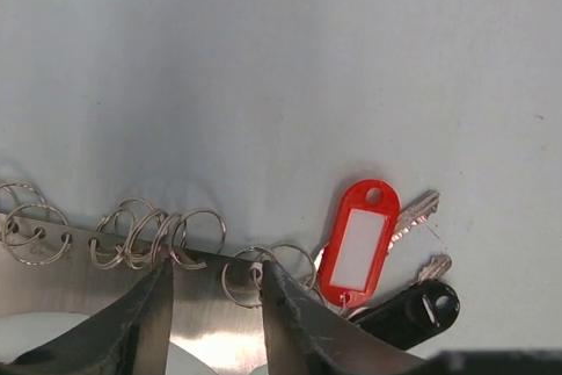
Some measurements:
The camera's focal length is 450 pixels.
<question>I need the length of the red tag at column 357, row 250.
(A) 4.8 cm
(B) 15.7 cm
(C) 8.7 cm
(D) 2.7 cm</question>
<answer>A</answer>
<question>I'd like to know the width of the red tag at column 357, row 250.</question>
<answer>2.1 cm</answer>
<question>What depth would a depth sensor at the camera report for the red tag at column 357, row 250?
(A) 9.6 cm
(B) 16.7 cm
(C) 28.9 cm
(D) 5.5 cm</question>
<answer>B</answer>
